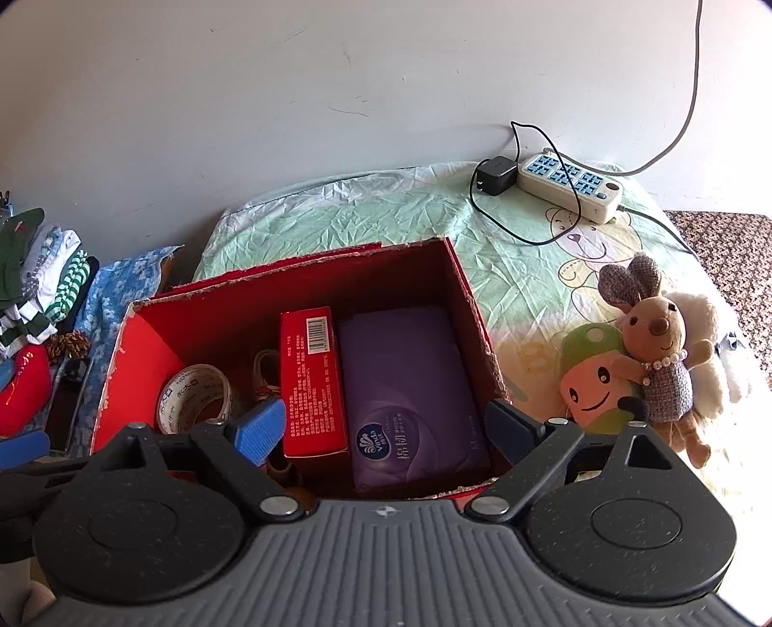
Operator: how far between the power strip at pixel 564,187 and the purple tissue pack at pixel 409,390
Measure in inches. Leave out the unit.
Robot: 16.0
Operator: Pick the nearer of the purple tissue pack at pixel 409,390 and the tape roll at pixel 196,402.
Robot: purple tissue pack
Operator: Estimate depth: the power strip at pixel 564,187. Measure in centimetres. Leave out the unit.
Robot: 47.1
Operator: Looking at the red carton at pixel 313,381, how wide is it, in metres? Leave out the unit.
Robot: 0.047
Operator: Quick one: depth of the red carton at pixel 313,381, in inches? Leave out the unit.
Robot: 10.2
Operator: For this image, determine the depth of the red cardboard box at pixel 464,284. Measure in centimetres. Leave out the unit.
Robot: 24.7
